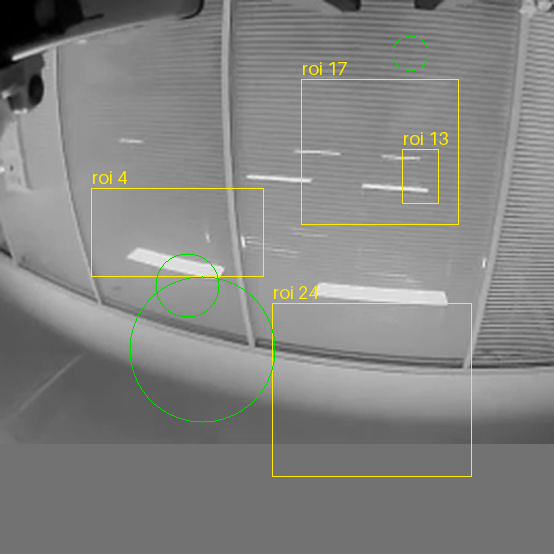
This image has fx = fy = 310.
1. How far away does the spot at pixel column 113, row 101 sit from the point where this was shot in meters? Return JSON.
{"estimate_m": 1.49}
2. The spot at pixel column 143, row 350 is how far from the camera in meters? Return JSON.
{"estimate_m": 2.23}
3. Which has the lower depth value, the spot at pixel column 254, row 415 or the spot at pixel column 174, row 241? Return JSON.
{"estimate": "spot at pixel column 174, row 241"}
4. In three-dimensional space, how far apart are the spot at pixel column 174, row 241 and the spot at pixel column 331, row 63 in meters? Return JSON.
{"estimate_m": 1.14}
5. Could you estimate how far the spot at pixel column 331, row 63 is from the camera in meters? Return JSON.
{"estimate_m": 1.03}
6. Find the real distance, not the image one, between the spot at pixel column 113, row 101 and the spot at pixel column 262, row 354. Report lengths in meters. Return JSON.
{"estimate_m": 1.48}
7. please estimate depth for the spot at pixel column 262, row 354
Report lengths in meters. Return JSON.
{"estimate_m": 1.76}
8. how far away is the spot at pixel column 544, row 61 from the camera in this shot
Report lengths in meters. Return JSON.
{"estimate_m": 0.71}
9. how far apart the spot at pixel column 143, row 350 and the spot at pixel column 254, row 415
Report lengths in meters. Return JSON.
{"estimate_m": 0.84}
